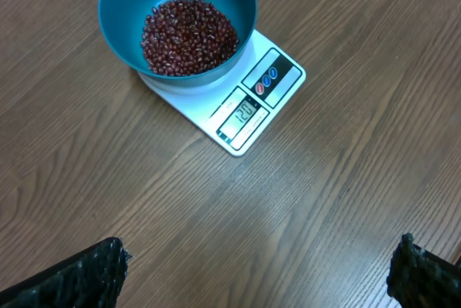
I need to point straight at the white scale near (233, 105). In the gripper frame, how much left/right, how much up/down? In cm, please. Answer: Go 3.8 centimeters left and 3.1 centimeters down.
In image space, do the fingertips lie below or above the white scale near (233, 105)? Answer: In the photo, the fingertips are below the white scale near (233, 105).
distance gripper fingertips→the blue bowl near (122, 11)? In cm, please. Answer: Estimated at 33.2 centimeters.
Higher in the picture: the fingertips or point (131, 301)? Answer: The fingertips are higher in the picture.
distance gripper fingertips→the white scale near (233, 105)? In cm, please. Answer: Estimated at 28.7 centimeters.
